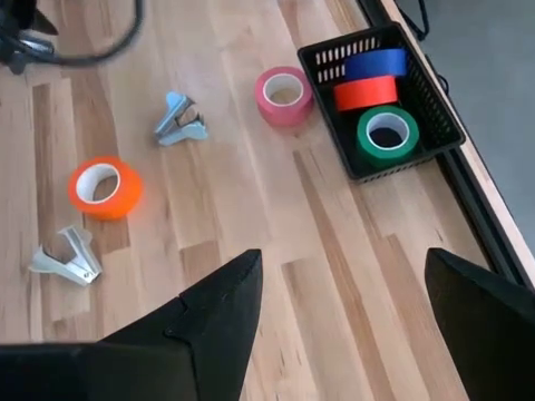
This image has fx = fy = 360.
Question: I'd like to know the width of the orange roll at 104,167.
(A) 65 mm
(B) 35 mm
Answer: A

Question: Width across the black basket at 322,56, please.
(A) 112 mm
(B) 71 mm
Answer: A

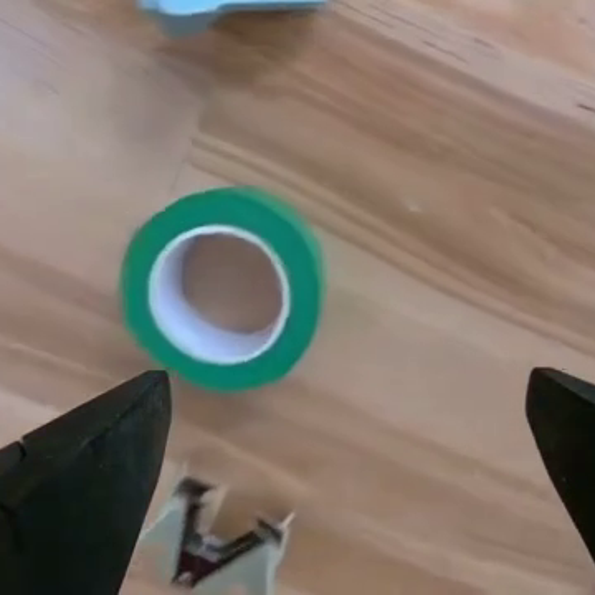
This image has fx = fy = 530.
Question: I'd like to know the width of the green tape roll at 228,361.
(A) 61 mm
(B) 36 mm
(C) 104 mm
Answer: A

